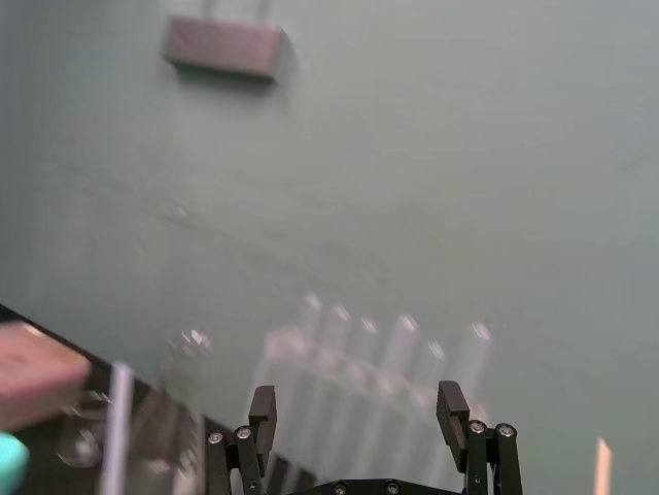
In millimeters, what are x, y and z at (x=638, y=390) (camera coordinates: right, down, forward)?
(425, 189, 559)

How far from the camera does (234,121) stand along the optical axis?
31.41 inches

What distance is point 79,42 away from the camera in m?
0.945

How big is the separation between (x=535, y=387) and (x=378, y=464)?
0.283m

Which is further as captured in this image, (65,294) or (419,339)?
(65,294)

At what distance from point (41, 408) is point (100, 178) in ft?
2.159

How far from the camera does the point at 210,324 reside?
2.680 feet

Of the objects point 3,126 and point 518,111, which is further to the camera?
point 3,126

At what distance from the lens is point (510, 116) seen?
624mm

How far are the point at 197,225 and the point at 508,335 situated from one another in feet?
2.013

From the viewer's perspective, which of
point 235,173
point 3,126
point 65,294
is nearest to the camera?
point 235,173

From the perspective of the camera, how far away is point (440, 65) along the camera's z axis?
25.97 inches

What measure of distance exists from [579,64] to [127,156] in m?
0.877

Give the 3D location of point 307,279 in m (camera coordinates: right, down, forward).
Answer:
(-0.048, 0.047, 0.743)

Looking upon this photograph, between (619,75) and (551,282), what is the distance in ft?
1.011

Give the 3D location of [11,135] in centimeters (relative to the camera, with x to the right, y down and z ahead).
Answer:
(-82.6, -30.4, 103.1)

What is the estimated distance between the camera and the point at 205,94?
2.694 feet

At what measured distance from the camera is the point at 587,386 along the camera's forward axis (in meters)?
0.581

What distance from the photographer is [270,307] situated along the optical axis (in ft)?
2.526

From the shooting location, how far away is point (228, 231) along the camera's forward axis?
0.802 meters

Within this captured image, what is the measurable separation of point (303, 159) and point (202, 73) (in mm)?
298

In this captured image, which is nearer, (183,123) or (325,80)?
(325,80)

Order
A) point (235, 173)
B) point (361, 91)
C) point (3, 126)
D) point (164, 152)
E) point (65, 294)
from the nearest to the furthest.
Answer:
1. point (361, 91)
2. point (235, 173)
3. point (164, 152)
4. point (65, 294)
5. point (3, 126)
